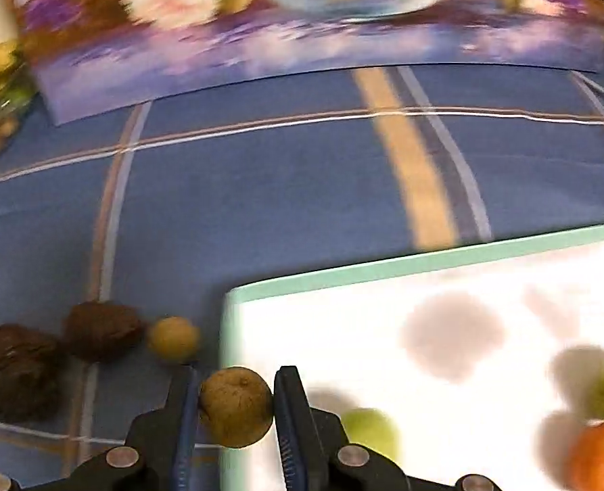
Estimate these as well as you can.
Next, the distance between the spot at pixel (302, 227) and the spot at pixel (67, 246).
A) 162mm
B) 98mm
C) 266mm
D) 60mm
A)
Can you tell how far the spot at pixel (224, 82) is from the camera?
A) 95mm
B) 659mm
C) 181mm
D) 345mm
D)
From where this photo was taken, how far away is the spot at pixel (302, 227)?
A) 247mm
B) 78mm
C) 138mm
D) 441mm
A)
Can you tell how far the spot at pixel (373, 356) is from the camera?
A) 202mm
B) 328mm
A)
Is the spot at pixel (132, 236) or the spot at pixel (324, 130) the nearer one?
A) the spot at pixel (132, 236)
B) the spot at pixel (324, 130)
A)
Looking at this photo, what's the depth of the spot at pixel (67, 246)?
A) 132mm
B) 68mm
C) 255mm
C)
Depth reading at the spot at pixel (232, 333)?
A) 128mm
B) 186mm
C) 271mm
B)
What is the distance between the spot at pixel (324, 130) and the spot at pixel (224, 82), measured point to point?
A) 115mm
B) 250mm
A)
